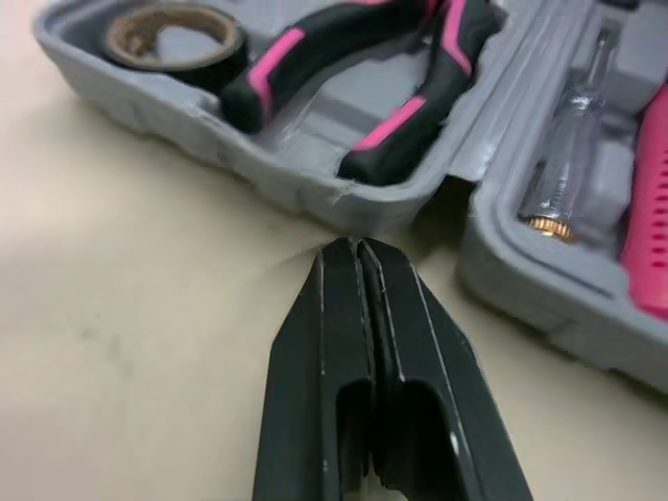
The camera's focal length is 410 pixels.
<question>Range to the grey case seen at <303, 189>?</question>
<answer>~9.5 cm</answer>
<question>How much extra depth does pixel <609, 60> have over pixel <646, 331>?</question>
<answer>~5.9 cm</answer>
<question>camera to pixel <292, 129> distance pls</question>
<answer>~11.5 cm</answer>
<question>What is the Euclidean distance between the grey case seen at <303, 189> and pixel <292, 129>?</question>
<answer>~2.8 cm</answer>
